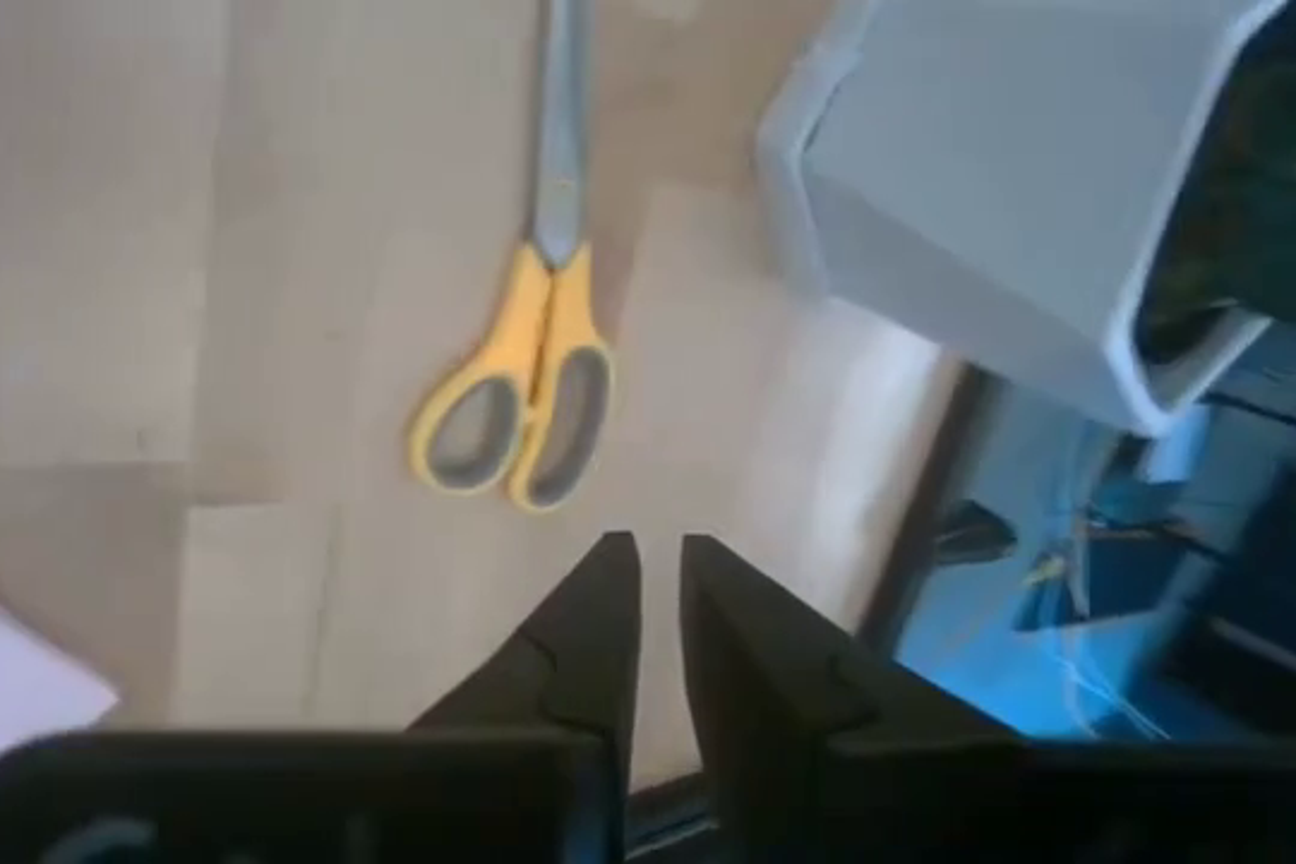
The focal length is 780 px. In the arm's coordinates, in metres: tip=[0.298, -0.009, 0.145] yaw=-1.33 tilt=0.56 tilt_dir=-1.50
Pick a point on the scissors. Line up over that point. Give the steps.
Scissors: pixel (519, 397)
Going straight down, the gripper lands at: (350, 298)
Error right in the picture ≈ 0.055 m
Error up in the picture ≈ -0.044 m
Picture right, in the arm's axes = (cos(yaw), sin(yaw)) = (cos(-1.33), sin(-1.33)) = (0.238, -0.971)
Picture up, in the arm's axes = (-sin(yaw), cos(yaw)) = (0.971, 0.238)
Move = error right × picture right + error up × picture up = 0.055 × (0.238, -0.971) + (-0.044) × (0.971, 0.238) = (-0.030, -0.064) m
Target = tip + move = (0.298, -0.009) + (-0.030, -0.064) = (0.268, -0.073) m
Distance to move = √((-0.030)² + (-0.064)²) = 0.071 m
Lined up before the move (within 0.02 m)? 0.071 ≥ 0.02, so no
